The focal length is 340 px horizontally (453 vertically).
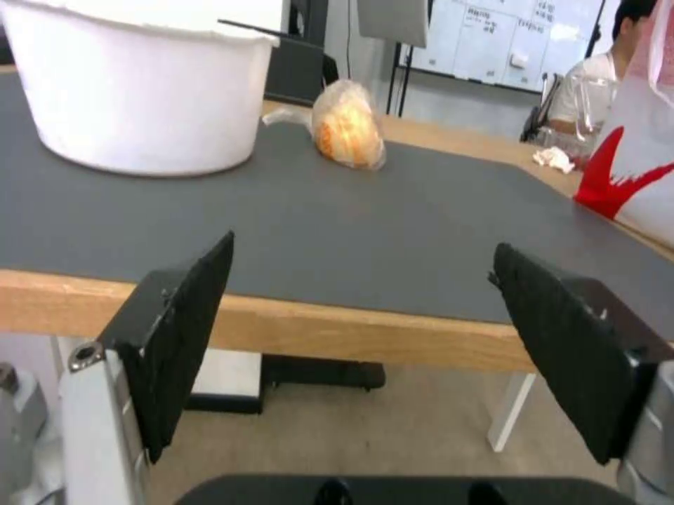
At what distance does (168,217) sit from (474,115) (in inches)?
129.83

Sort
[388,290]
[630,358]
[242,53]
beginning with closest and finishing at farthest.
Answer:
[630,358] < [388,290] < [242,53]

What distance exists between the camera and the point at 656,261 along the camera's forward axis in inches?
13.91

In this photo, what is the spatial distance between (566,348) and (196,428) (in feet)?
3.773

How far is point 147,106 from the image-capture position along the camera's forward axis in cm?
23.1

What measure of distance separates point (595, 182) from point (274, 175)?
44.2 centimetres

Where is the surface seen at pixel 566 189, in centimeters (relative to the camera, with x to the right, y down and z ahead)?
(37.0, -7.9, 54.2)

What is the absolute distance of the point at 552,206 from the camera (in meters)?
0.432

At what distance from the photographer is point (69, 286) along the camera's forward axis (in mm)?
155

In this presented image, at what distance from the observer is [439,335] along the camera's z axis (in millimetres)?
187

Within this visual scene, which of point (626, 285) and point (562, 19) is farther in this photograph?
point (562, 19)

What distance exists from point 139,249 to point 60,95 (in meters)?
0.113

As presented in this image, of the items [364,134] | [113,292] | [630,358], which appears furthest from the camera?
[364,134]

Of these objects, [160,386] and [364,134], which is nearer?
[160,386]

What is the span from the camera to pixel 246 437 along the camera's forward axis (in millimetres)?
1062

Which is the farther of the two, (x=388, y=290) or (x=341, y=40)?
(x=341, y=40)

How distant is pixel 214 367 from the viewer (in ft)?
3.579

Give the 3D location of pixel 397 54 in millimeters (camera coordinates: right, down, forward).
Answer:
(470, -1175, 2651)

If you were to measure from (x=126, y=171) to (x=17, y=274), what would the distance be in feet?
0.359

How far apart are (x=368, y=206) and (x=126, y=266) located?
19.1 cm

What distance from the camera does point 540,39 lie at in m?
2.769

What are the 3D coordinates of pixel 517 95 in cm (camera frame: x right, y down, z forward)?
(162.5, -108.1, 304.7)

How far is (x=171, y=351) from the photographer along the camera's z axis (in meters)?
0.085
